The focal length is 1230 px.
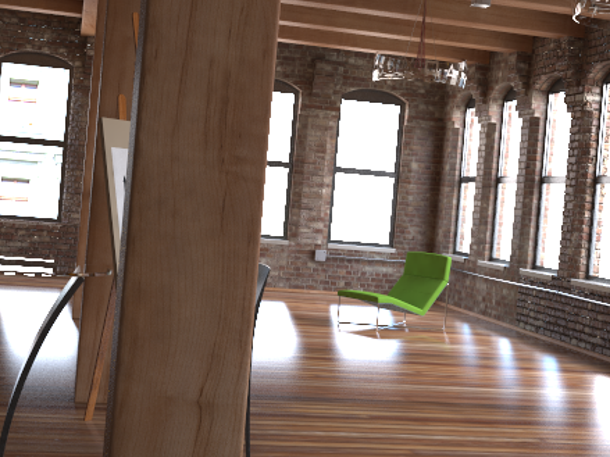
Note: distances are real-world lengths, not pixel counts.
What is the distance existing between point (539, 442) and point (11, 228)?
34.5 ft

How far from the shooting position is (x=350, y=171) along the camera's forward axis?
1692 centimetres

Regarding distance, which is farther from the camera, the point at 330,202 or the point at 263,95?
the point at 330,202

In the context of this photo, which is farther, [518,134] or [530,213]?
[518,134]

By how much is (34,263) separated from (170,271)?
7.22 ft

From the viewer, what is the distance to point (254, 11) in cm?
276

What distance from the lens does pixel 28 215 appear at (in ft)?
53.1

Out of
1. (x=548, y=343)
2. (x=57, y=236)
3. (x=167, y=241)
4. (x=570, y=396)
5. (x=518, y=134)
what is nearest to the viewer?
(x=167, y=241)

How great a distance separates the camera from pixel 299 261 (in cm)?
1670

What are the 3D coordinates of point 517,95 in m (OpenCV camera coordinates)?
(2.43, -1.53, 13.90)

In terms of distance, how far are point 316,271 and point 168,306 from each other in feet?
45.9

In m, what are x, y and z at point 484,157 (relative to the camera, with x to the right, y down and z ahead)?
(2.22, -0.88, 15.15)

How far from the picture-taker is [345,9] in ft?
39.1

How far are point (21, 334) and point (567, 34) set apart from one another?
6.01m

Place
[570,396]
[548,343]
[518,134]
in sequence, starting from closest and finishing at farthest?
[570,396] < [548,343] < [518,134]

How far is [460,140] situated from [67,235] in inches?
208

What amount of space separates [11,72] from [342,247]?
484cm

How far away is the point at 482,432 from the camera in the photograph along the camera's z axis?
7.02m

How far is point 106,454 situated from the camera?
2840 mm

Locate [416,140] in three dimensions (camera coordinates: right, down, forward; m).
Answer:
(1.54, -1.21, 16.93)

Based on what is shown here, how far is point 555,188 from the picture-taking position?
13216 millimetres

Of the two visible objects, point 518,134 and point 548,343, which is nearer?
point 548,343

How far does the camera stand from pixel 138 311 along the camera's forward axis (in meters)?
2.74
